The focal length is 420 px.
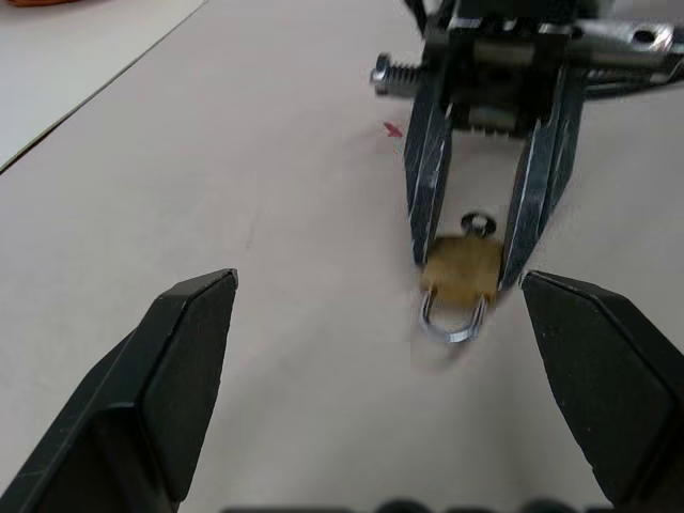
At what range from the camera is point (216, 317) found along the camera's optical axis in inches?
3.48

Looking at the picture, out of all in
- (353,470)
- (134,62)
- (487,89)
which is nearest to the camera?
(353,470)

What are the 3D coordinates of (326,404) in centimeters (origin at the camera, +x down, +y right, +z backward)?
(4.6, -0.5, -13.1)

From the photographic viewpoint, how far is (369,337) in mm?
145

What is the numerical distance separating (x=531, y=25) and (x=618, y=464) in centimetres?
12.0

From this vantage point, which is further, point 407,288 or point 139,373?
point 407,288

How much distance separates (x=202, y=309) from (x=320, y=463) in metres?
0.07

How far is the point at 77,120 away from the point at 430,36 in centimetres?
24.9

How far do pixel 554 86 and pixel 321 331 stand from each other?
0.370 ft

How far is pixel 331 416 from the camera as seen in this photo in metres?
0.13

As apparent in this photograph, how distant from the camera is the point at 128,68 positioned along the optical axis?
32.2 centimetres

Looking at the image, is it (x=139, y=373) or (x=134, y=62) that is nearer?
(x=139, y=373)

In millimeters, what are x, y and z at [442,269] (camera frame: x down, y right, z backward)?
(4, 35, -147)

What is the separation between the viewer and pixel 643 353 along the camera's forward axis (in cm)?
6.5

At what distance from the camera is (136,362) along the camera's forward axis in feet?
0.21

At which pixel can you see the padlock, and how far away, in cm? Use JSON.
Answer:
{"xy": [462, 268], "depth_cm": 14.5}

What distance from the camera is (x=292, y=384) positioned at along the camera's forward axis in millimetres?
136

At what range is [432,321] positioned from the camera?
14.5 cm
